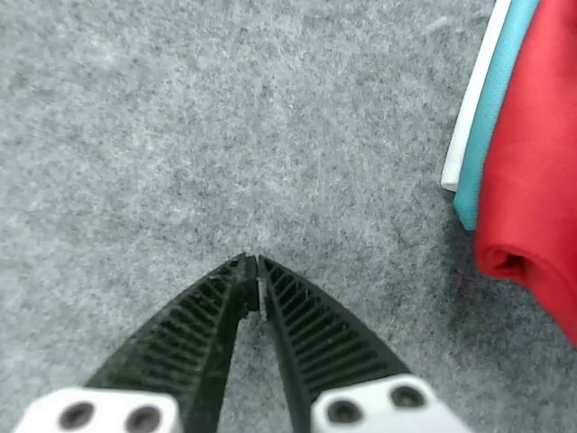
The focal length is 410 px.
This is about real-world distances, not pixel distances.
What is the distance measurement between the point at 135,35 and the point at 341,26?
0.234 ft

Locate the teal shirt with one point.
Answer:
(492, 108)

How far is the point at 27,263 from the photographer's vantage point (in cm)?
12.8

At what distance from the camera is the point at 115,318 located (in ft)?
0.431

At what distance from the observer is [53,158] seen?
130mm

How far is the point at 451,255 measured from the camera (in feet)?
0.498

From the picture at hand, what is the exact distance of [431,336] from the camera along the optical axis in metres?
0.149

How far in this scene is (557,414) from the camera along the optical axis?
0.512 ft

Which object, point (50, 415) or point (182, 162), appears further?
point (182, 162)

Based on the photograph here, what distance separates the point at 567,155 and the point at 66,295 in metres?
0.149

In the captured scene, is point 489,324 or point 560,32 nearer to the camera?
point 560,32

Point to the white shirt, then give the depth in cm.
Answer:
(471, 104), 15.1 cm

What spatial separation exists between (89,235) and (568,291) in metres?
0.137

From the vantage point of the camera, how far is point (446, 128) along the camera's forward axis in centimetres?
15.4

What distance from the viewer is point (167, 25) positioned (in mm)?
138

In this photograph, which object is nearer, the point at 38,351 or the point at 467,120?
the point at 38,351

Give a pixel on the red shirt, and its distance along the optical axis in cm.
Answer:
(531, 162), 11.1 cm

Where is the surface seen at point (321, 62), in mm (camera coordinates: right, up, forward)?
(14, 53, 146)

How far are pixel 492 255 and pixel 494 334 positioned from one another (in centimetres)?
5.4

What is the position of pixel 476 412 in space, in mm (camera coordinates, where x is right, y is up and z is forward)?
(71, -74, 150)
